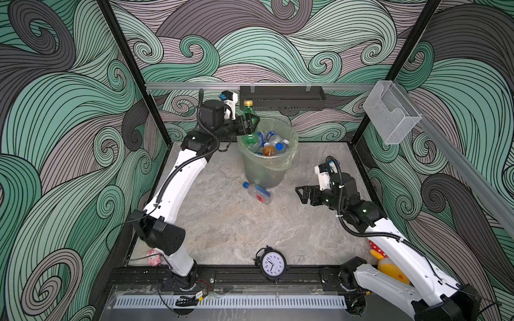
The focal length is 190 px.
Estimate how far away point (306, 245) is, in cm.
84.0
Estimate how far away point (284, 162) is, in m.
0.823
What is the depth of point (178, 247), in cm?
49.9
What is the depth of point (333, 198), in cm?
61.9
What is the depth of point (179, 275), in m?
0.628
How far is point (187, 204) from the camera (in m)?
0.966
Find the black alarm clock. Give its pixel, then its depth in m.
(273, 264), 0.765 m
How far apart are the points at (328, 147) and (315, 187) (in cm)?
62.1
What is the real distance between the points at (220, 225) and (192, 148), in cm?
50.9
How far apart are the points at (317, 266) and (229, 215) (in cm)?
43.9
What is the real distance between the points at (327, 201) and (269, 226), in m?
0.349
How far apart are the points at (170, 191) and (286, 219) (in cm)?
61.3
